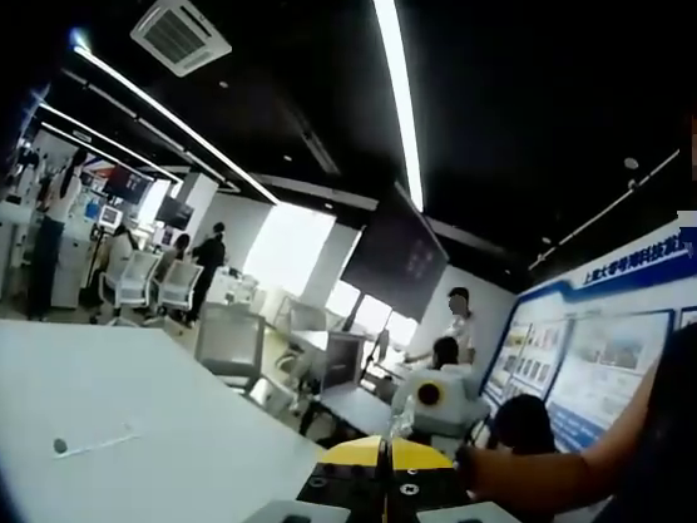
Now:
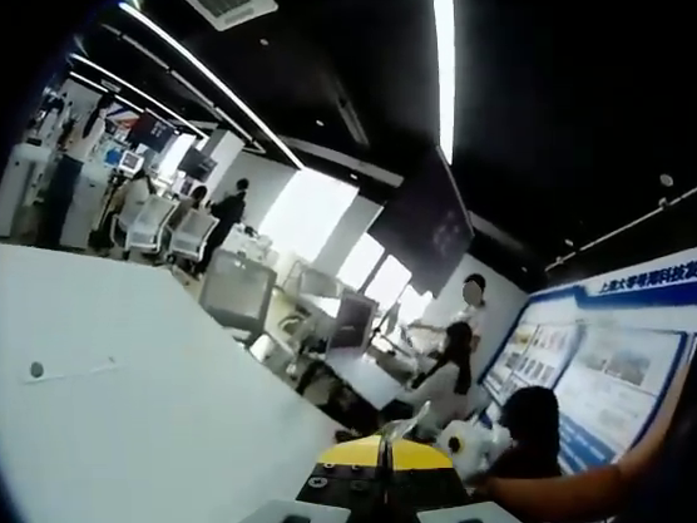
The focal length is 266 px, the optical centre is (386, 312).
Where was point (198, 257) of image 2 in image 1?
[188, 306]
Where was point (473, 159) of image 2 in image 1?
[441, 171]
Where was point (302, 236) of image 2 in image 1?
[287, 271]
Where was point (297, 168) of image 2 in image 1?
[273, 204]
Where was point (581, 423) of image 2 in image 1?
[584, 415]
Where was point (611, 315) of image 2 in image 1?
[597, 304]
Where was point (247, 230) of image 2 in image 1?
[231, 272]
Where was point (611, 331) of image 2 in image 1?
[600, 321]
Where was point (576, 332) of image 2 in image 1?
[566, 327]
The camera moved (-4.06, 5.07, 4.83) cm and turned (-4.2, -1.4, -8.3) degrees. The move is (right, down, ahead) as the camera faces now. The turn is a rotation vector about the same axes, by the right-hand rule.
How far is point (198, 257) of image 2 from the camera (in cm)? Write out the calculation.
Match in image 1: (188, 306)
Lens distortion: too large to triangulate
Estimated depth ≈ 233.8 cm
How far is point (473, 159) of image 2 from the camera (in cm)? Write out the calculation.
Match in image 1: (441, 171)
Lens distortion: too large to triangulate
Estimated depth ≈ 251.0 cm
